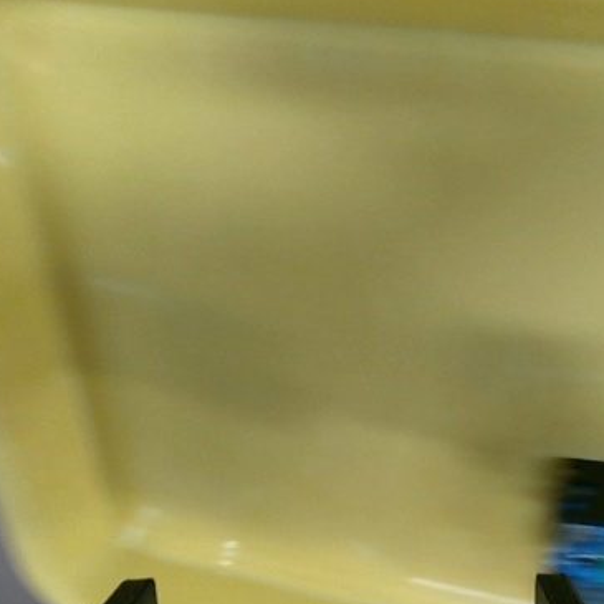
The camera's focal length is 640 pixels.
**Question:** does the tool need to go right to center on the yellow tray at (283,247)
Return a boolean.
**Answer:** False

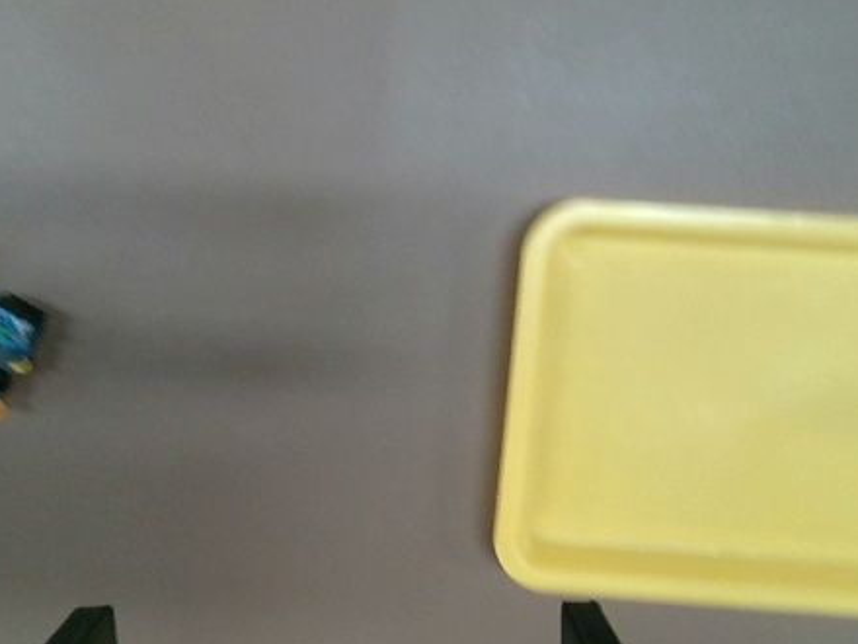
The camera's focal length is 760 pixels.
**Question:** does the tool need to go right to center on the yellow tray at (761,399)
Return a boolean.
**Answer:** True

